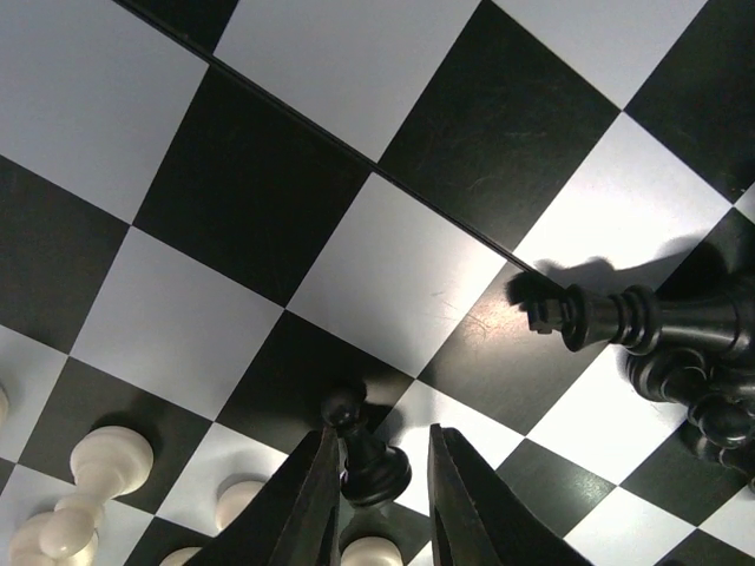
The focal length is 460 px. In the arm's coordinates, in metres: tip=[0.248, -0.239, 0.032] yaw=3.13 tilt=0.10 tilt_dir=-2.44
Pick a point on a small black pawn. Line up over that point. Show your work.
Small black pawn: at (375, 476)
Spot straight below the gripper: (385, 454)
Offset right in the picture ~ -0.003 m
Offset up in the picture ~ -0.004 m
Picture right, in the arm's axes = (cos(yaw), sin(yaw)) = (cos(3.13), sin(3.13)) = (-1.000, 0.012)
Picture up, in the arm's axes = (-sin(yaw), cos(yaw)) = (-0.012, -1.000)
Move = offset right * picture right + offset up * picture up = -0.003 * (-1.000, 0.012) + (-0.004) * (-0.012, -1.000) = (0.003, 0.004) m
Target = tip + move = (0.248, -0.239) + (0.003, 0.004) = (0.251, -0.235) m
Distance to move = sqrt(0.003**2 + 0.004**2) = 0.005 m
Lined up before moving (within 0.02 m)? 0.005 < 0.02, so yes
